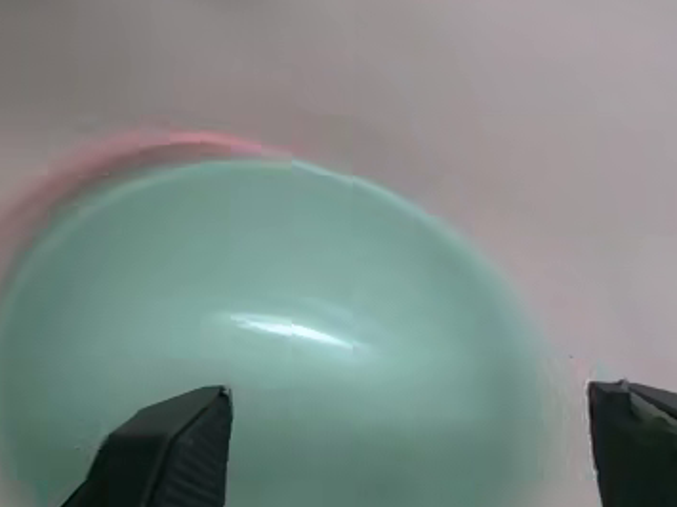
The spot at (620, 433) is further than the spot at (132, 502) by how much? -> 0.9 in
Depth estimate for the spot at (136, 441), please. -> 3.0 in
depth from camera for the spot at (193, 500) -> 3.1 in
how far between the spot at (132, 502) and the spot at (136, 441) -> 0.4 in
Straight-line distance, the spot at (620, 433) to the spot at (193, 500)? -> 2.0 in
